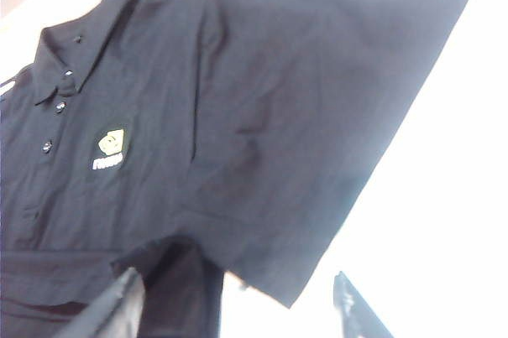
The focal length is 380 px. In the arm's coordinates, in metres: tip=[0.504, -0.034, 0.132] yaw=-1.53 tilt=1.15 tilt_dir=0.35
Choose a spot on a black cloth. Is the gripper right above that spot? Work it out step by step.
Black cloth: pixel (222, 111)
Where the gripper would land: (374, 313)
Offset right in the picture ≈ -0.093 m
Offset up in the picture ≈ 0.130 m
Picture right, in the arm's axes = (cos(yaw), sin(yaw)) = (cos(-1.53), sin(-1.53)) = (0.041, -0.999)
Picture up, in the arm's axes = (-sin(yaw), cos(yaw)) = (0.999, 0.041)
Move = offset right × picture right + offset up × picture up = -0.093 × (0.041, -0.999) + 0.130 × (0.999, 0.041) = (0.126, 0.098) m
Goal = tip + move = (0.504, -0.034) + (0.126, 0.098) = (0.630, 0.064) m
Distance to move = √(0.126² + 0.098²) = 0.160 m
Lined up (within 0.02 m)? 0.160 ≥ 0.02, so no
